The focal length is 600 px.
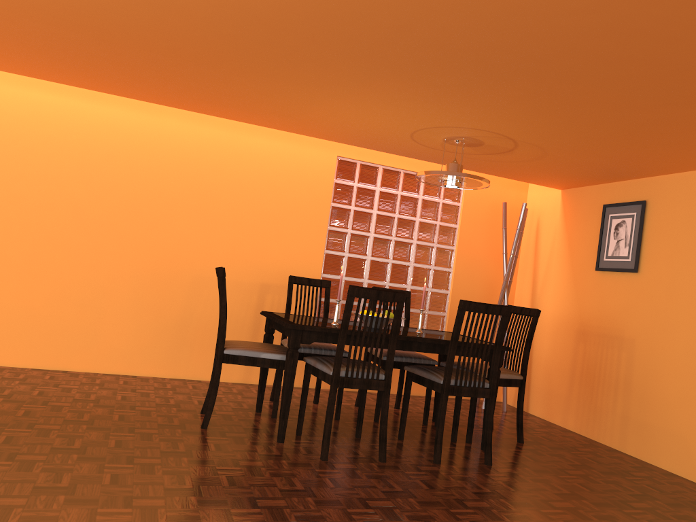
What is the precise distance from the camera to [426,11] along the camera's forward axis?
1.95 metres

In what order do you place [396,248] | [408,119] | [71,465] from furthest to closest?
[396,248]
[408,119]
[71,465]

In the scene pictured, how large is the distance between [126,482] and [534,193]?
383 cm

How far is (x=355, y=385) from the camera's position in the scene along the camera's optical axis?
280 cm

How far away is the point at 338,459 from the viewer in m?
2.77

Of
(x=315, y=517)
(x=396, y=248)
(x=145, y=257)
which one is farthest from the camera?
(x=396, y=248)

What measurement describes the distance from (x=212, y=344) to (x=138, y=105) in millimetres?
1678

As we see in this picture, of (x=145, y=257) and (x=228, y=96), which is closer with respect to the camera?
(x=228, y=96)

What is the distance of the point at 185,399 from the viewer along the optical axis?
11.5 ft

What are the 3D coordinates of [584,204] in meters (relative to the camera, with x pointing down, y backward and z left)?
(-0.40, -4.32, -1.69)

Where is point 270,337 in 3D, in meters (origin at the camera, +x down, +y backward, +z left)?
(0.44, -3.46, 0.45)

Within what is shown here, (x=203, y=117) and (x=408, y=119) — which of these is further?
(x=203, y=117)

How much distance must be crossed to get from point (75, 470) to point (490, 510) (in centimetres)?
158

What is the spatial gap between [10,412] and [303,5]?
7.40 ft

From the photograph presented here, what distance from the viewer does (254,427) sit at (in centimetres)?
311

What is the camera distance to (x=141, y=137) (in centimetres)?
400

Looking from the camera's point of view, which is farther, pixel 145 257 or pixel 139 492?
pixel 145 257

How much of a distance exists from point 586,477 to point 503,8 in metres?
2.31

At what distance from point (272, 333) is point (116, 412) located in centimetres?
91

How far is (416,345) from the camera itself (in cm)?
313

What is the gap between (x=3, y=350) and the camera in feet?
12.3

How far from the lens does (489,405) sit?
3.03 meters

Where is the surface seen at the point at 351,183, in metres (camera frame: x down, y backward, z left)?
(-0.58, -4.51, -0.03)
